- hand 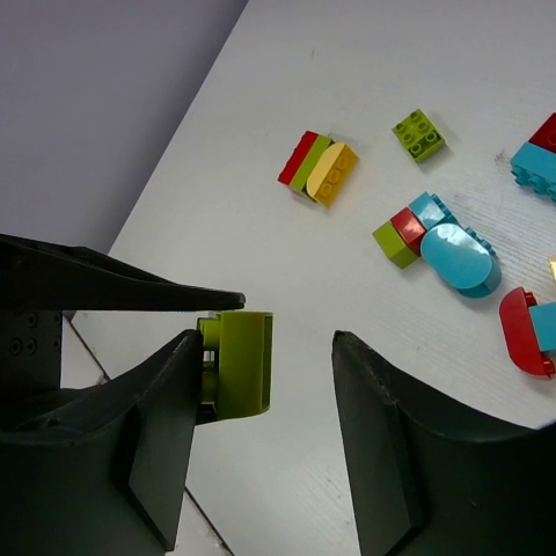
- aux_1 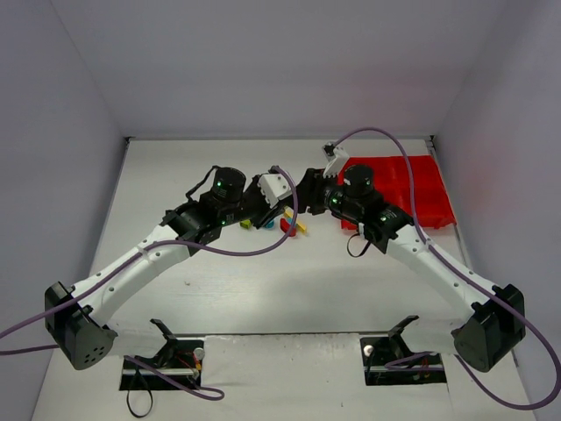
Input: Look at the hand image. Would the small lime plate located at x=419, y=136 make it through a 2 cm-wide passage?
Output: No.
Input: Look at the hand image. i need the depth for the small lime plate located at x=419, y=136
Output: 42.2 cm or so.
